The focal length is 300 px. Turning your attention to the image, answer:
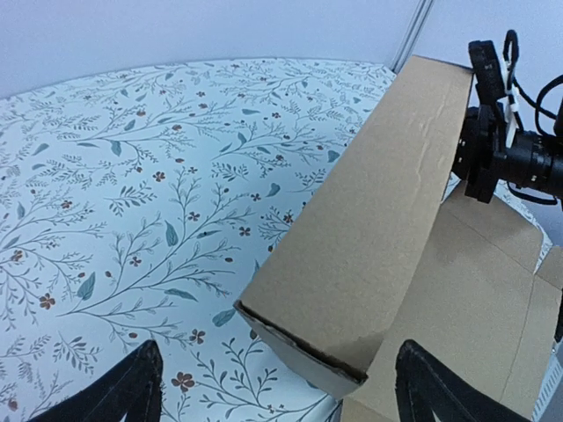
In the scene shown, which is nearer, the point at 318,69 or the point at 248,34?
the point at 248,34

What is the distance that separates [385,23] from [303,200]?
0.655 m

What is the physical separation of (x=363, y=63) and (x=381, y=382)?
0.812 metres

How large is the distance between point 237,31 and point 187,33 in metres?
0.109

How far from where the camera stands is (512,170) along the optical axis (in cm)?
22.5

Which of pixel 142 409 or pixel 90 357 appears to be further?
pixel 90 357

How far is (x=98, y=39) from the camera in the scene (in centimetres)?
44.2

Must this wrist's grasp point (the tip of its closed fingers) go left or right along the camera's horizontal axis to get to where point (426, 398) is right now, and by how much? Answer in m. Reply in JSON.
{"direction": "right", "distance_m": 0.046}

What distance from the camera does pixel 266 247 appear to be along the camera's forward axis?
1.110ft

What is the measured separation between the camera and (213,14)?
519 millimetres

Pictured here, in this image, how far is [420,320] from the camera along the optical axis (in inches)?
10.96

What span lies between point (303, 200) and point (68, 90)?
0.488 metres

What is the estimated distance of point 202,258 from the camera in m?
0.312

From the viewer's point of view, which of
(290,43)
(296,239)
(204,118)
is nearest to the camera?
(296,239)

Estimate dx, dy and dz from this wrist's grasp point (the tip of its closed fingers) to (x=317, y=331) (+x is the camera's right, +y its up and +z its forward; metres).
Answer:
(0.014, 0.005, 0.014)

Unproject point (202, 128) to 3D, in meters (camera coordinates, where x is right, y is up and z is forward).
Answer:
(-0.117, 0.121, 0.444)

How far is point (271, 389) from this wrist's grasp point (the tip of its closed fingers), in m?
0.189

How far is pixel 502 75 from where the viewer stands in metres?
0.184

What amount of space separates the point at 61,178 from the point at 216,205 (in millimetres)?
222

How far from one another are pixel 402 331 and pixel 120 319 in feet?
0.925

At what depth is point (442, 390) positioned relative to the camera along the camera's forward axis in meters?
0.061

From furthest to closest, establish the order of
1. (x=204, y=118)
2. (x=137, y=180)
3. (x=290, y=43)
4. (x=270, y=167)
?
1. (x=290, y=43)
2. (x=204, y=118)
3. (x=270, y=167)
4. (x=137, y=180)

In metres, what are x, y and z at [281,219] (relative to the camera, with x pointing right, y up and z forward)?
(0.003, -0.015, 0.367)

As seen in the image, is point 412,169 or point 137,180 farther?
point 137,180

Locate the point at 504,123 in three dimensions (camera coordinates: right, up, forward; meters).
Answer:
(0.209, 0.078, 0.217)

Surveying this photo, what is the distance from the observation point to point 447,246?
12.80 inches

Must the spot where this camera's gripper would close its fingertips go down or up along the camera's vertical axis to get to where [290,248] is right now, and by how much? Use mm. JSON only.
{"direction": "up", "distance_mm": 35}
